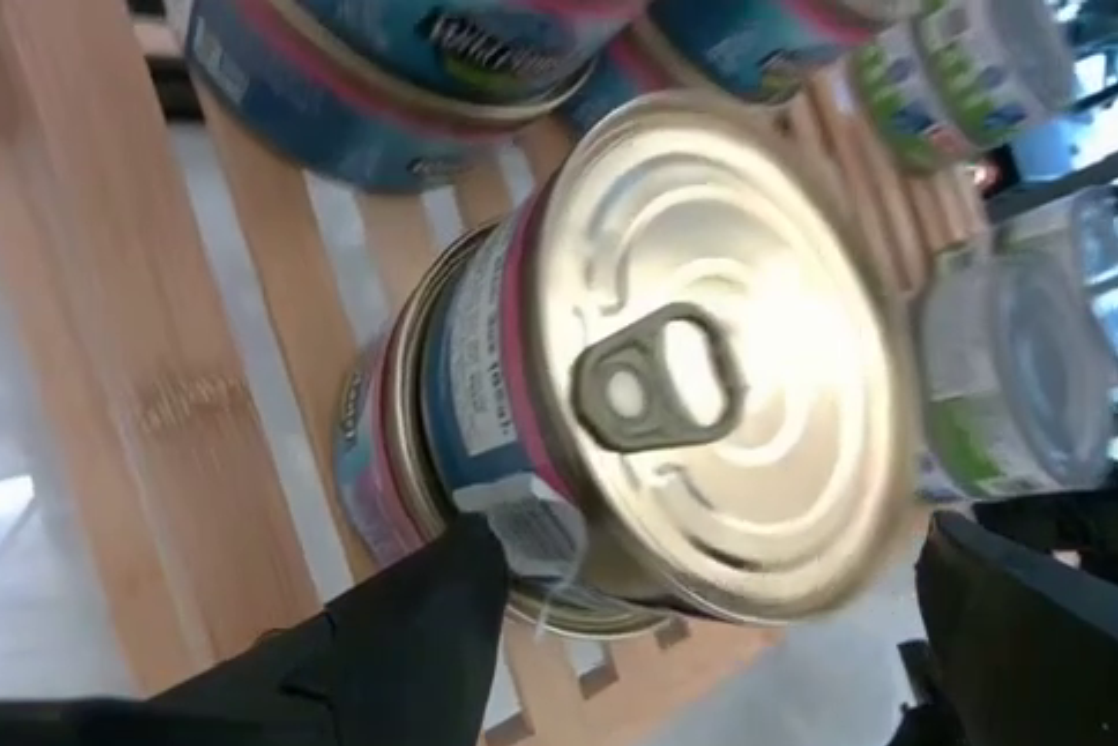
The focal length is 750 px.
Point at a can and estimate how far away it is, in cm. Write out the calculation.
Location: (373, 130)
Edge pixels: (187, 57), (502, 141)
Span in pixels = √((502 − 187)² + (141 − 57)²) = 326 px
Physical span ≈ 6.5 cm
Depth = focal length × physical span ÷ span in pixels = 750 × 6.5 ÷ 326 = 15.0 cm
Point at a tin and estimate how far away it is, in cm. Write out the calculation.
Location: (1015, 359)
Edge pixels: (1013, 252), (1017, 494)
Span in pixels = √((1017 − 1013)² + (494 − 252)²) = 242 px
Physical span ≈ 8.9 cm
Depth = focal length × physical span ÷ span in pixels = 750 × 8.9 ÷ 242 = 27.6 cm
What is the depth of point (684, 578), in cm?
10.7
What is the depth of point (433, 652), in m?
0.08
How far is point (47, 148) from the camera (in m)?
0.14
